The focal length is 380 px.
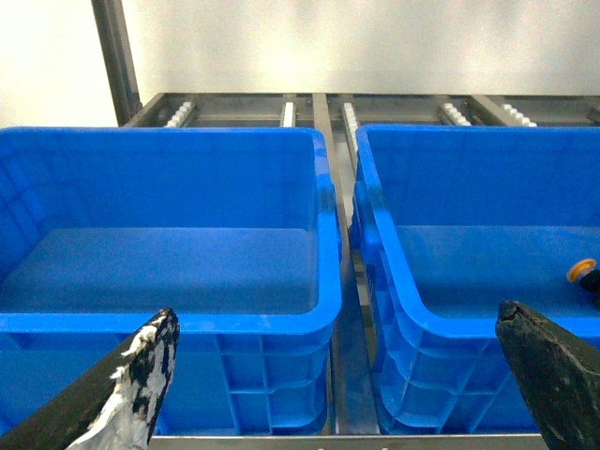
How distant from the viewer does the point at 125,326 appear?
0.749 feet

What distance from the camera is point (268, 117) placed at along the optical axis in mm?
1089

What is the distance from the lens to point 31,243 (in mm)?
529

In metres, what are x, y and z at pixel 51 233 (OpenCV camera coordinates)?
(-0.382, -0.001, 0.553)

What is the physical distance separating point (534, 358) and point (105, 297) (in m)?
0.49

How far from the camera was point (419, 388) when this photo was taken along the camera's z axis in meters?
0.28

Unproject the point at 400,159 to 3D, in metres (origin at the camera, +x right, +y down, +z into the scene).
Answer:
(0.121, -0.099, 0.501)

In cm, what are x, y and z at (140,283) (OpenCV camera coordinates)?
(-21.9, 6.4, 48.6)

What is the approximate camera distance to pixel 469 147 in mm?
493

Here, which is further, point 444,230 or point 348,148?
point 348,148

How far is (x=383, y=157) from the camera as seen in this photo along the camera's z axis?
1.630 feet

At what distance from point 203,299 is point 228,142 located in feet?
0.66

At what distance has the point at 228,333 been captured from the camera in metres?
0.23

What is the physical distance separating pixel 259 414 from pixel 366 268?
177 mm

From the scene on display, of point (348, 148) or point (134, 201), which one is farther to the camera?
point (348, 148)

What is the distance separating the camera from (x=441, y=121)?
3.557 feet

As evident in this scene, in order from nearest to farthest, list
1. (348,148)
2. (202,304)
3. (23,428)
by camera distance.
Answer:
1. (23,428)
2. (202,304)
3. (348,148)

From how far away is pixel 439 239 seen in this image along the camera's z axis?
0.55 metres

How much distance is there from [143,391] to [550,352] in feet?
0.29

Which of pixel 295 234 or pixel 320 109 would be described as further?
pixel 320 109

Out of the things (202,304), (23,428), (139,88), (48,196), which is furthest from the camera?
(139,88)

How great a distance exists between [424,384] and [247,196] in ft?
1.14

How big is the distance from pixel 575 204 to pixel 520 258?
0.13 m
